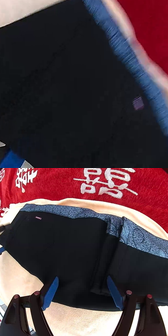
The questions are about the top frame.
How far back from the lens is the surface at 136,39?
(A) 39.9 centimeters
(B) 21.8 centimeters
(B) 21.8 centimeters
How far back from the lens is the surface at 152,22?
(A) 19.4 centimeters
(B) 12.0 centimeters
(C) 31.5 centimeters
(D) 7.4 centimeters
(A) 19.4 centimeters
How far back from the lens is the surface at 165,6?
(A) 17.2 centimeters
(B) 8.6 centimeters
(A) 17.2 centimeters
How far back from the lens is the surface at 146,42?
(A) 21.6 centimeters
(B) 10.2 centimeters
(A) 21.6 centimeters
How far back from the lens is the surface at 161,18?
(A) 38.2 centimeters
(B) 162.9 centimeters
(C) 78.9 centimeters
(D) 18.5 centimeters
(D) 18.5 centimeters
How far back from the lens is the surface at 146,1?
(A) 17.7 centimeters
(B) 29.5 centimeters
(A) 17.7 centimeters
